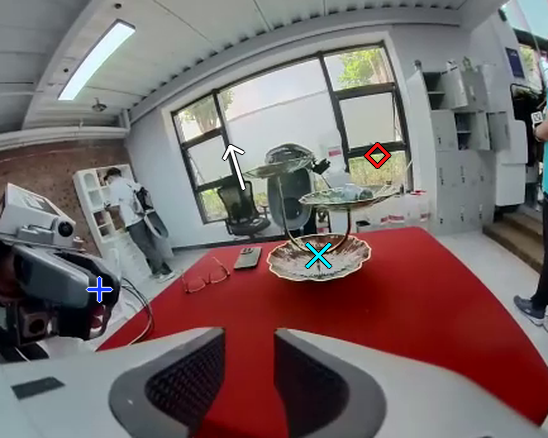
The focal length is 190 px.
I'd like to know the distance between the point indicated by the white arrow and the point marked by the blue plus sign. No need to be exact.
11 ft
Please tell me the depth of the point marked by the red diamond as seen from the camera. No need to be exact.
9 ft
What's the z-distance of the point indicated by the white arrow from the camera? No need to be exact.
10 ft
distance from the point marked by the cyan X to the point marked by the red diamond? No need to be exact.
9 ft
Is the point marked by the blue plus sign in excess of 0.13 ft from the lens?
yes
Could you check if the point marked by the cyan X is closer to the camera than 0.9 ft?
no
